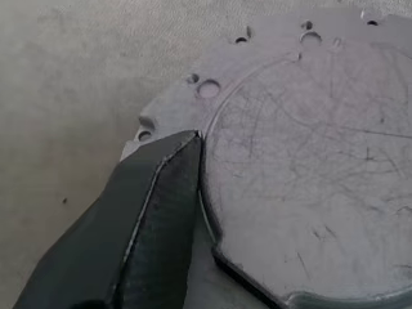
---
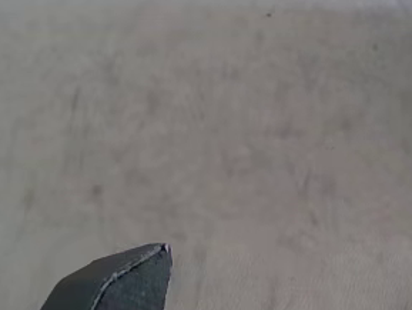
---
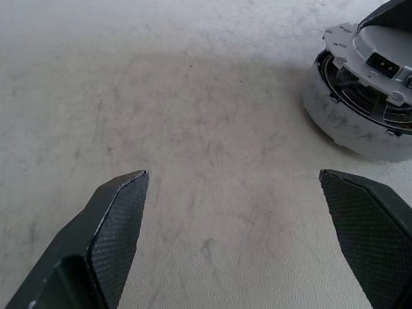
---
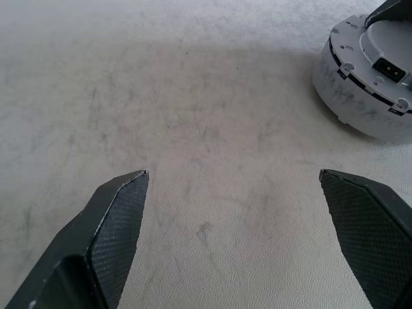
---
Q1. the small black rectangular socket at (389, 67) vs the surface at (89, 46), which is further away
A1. The surface at (89, 46).

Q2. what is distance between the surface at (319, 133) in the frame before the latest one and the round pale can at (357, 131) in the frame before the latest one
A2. My estimate is 0.021 meters.

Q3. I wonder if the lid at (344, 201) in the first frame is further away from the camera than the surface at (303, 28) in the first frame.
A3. No.

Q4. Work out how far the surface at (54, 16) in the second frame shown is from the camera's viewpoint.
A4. Close to 0.183 meters.

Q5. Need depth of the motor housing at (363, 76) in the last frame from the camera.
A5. 0.136 meters or so.

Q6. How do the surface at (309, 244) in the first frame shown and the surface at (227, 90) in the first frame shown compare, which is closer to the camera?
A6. The surface at (309, 244) in the first frame shown, by the look of it.

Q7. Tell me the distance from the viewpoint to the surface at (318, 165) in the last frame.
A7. It's about 0.134 meters away.

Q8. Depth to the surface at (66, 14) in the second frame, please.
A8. The surface at (66, 14) in the second frame sits about 0.184 meters away.

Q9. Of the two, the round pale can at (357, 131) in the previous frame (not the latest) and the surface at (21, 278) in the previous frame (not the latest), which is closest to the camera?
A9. The surface at (21, 278) in the previous frame (not the latest) is nearer.

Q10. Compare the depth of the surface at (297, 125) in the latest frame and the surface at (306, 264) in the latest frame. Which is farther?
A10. It would be the surface at (297, 125) in the latest frame.

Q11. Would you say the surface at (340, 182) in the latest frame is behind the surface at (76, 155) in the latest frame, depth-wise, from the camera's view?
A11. No.

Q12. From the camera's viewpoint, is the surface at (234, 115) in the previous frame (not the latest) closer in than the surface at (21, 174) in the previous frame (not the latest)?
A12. No.

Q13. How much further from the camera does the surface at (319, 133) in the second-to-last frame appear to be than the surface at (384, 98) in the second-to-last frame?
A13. 0.023 meters, approximately.

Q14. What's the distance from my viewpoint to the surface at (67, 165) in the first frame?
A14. Approximately 0.140 meters.

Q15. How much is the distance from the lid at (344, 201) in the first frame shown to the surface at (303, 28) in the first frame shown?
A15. 0.045 meters

